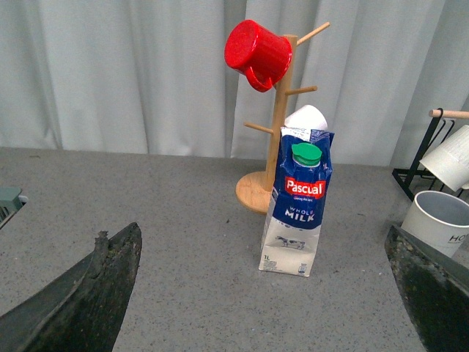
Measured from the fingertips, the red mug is 33.2 centimeters away.
